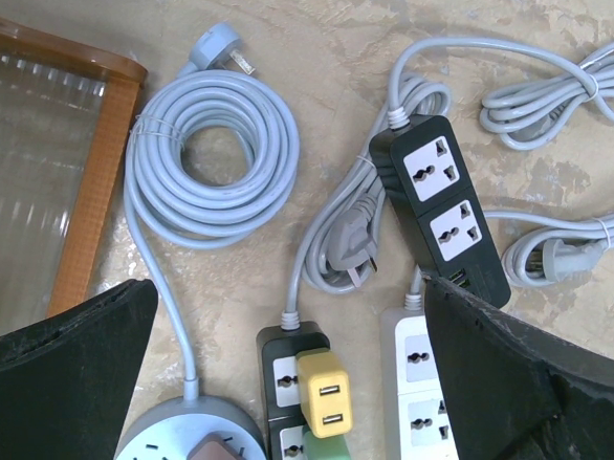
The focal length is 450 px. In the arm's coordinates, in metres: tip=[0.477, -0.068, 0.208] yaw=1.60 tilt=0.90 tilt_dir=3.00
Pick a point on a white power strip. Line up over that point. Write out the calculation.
White power strip: at (417, 422)
Spot straight below the gripper: (245, 259)
Offset right in the picture ≈ 0.126 m
Offset up in the picture ≈ -0.121 m
Picture right, in the arm's axes = (cos(yaw), sin(yaw)) = (cos(1.60), sin(1.60)) = (-0.029, 1.000)
Picture up, in the arm's axes = (-sin(yaw), cos(yaw)) = (-1.000, -0.029)
Move = offset right · picture right + offset up · picture up = 0.126 · (-0.029, 1.000) + (-0.121) · (-1.000, -0.029) = (0.117, 0.130) m
New position = tip + move = (0.477, -0.068) + (0.117, 0.130) = (0.594, 0.062) m
Distance to move = √(0.117² + 0.130²) = 0.175 m
Already lined up (within 0.02 m)? 0.175 ≥ 0.02, so no
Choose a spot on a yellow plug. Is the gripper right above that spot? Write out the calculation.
Yellow plug: at (325, 389)
Spot straight below the gripper: (245, 259)
Offset right in the picture ≈ 0.043 m
Offset up in the picture ≈ -0.073 m
Picture right, in the arm's axes = (cos(yaw), sin(yaw)) = (cos(1.60), sin(1.60)) = (-0.029, 1.000)
Picture up, in the arm's axes = (-sin(yaw), cos(yaw)) = (-1.000, -0.029)
Move = offset right · picture right + offset up · picture up = 0.043 · (-0.029, 1.000) + (-0.073) · (-1.000, -0.029) = (0.072, 0.045) m
New position = tip + move = (0.477, -0.068) + (0.072, 0.045) = (0.549, -0.023) m
Distance to move = √(0.072² + 0.045²) = 0.085 m
Lined up (within 0.02 m)? 0.085 ≥ 0.02, so no
